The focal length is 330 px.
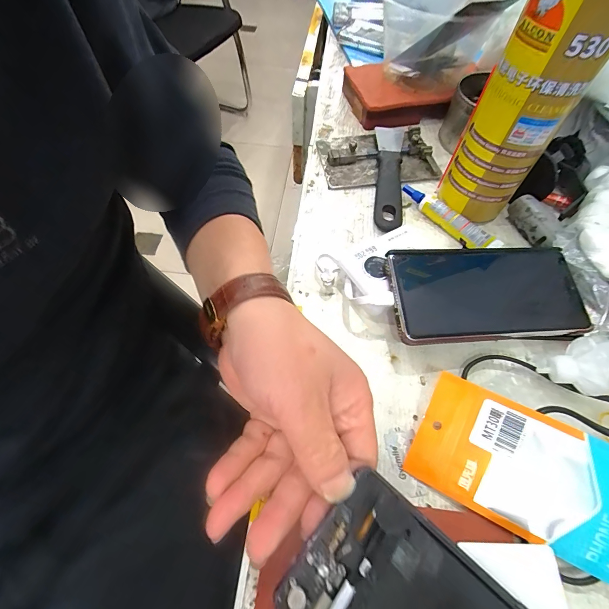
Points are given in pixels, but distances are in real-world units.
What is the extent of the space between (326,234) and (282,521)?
24.1 centimetres

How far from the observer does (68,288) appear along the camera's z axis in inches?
8.74

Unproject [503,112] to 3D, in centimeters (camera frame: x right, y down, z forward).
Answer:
(15.1, -14.6, 25.3)

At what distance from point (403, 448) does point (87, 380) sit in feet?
0.86

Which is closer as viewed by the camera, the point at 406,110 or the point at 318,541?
the point at 318,541

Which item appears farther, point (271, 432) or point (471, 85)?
point (471, 85)

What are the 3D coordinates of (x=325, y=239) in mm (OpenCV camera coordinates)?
(20, -62, 322)

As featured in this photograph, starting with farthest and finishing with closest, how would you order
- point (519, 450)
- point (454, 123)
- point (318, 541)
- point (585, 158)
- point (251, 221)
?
point (454, 123)
point (585, 158)
point (251, 221)
point (519, 450)
point (318, 541)

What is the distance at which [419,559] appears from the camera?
154mm

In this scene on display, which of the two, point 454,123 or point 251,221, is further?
point 454,123

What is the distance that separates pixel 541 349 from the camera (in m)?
0.27

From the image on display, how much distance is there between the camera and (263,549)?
0.16m

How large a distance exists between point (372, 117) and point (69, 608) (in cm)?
54.9

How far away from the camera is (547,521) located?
7.54 inches

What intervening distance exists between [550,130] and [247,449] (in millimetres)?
313

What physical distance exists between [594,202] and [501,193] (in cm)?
7.7

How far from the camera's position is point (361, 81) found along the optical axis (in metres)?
0.42

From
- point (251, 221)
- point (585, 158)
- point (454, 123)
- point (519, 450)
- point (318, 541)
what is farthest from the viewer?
point (454, 123)

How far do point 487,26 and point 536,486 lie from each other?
45.7 centimetres

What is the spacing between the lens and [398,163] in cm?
37.9

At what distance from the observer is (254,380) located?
175 millimetres

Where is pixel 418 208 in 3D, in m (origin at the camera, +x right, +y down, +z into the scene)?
(0.119, -0.101, 0.350)

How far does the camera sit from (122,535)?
0.915 feet
